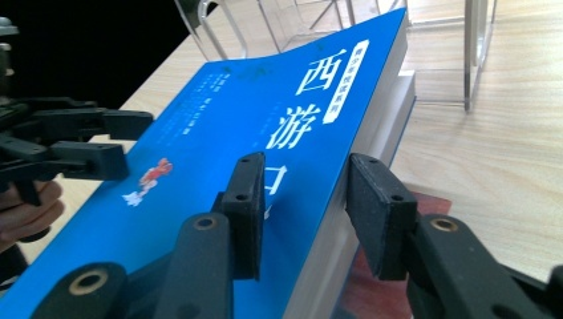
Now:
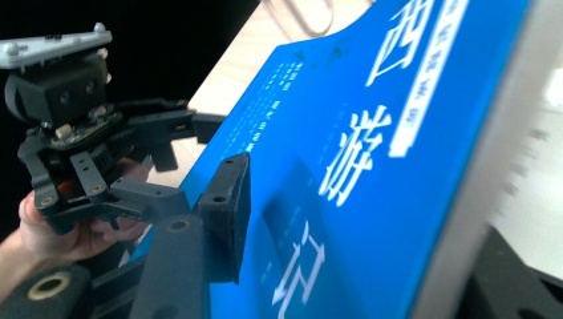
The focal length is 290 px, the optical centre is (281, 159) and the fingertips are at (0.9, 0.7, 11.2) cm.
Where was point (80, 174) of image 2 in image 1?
[5, 145]
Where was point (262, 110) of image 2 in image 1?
[195, 105]
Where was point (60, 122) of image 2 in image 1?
out of view
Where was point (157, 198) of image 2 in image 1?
[100, 151]
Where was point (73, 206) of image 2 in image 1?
[10, 166]
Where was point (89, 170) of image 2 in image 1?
[13, 142]
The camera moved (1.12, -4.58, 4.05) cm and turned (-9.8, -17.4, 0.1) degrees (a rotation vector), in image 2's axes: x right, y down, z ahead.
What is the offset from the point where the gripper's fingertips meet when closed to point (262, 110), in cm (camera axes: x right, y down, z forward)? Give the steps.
Same point in image 1: (195, 105)
Lens distortion: small
Without the rotation = (195, 105) rotated by (9.8, 17.4, -0.1) degrees = (284, 55)
Shift in y = 55 − 110 = -55 px
Pixels from centre = 55 − 159 = -104 px
Depth = (focal length × move down − pixels from centre × move ahead) ÷ shift = (290 × (-4.58) − (-104) × 4.05) ÷ (-55) = (-1328.2 − (-421.2)) ÷ (-55) = -907 ÷ (-55) = 16.5 cm
Right of the camera = (x − centre x) × depth ÷ focal length = (262 − 281) × 16.5 ÷ 290 = -1.1 cm
Down from the camera = (y − centre y) × depth ÷ focal length = (110 − 159) × 16.5 ÷ 290 = -2.8 cm
Offset = (right, down, depth) − fingertips = (-1.1, -2.8, 16.5) − (0.9, 0.7, 11.2) = (-2.0, -3.5, 5.3) cm
Is that point where the fingertips would close? no
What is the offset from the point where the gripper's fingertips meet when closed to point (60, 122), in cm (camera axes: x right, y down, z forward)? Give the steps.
Same point in image 1: out of view, so can't triangulate
Depth by eye ≈ 18.5 cm
Right of the camera ≈ -14.3 cm
Down from the camera ≈ -2.3 cm
Offset = (right, down, depth) − fingertips = (-14.3, -2.3, 18.5) − (0.9, 0.7, 11.2) = (-15.2, -3.0, 7.3) cm
Is that point where the fingertips would close? no
